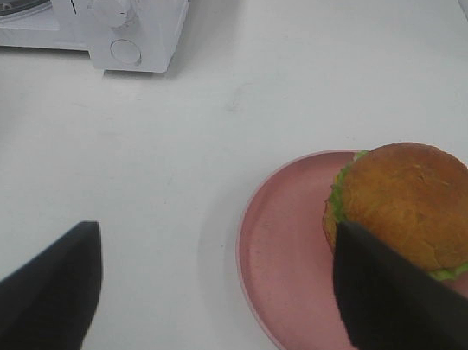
Q: What forward advance puts the fingertips level with the burger?
A) 0.170 m
B) 0.615 m
C) 0.260 m
D) 0.400 m
A: A
Q: To reach the microwave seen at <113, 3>, how far do I go left or right, up or down, forward or back?
A) left by 0.100 m / down by 0.043 m / forward by 0.367 m
B) right by 0.100 m / down by 0.043 m / forward by 0.367 m
C) left by 0.100 m / up by 0.043 m / forward by 0.367 m
D) right by 0.100 m / up by 0.043 m / forward by 0.367 m
A: C
Q: Say the move that gets the fingers lined up with the pink plate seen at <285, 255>.
A) right by 0.061 m / up by 0.153 m
B) right by 0.061 m / down by 0.153 m
C) left by 0.061 m / down by 0.153 m
D) left by 0.061 m / up by 0.153 m
A: B
Q: fingers to the round button seen at <125, 51> how far
A) 0.918 m
B) 0.429 m
C) 0.294 m
D) 0.628 m
A: B
Q: The burger is to the right of the end effector, true?
A) Yes
B) No
A: A
Q: Would the gripper still be short of the pink plate after advancing 0.1 m in the direction it points?
A) Yes
B) No
A: A
